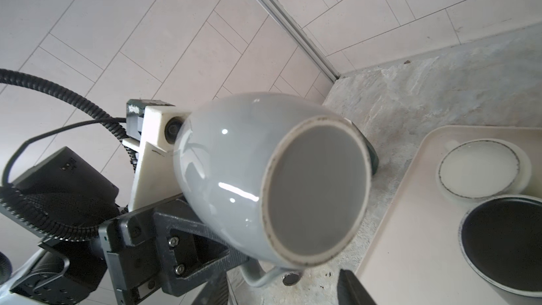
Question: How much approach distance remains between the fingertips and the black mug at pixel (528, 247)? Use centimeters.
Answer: Approximately 6.4 centimeters.

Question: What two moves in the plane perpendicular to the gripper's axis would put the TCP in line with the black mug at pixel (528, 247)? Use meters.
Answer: Right 0.201 meters; down 0.052 meters.

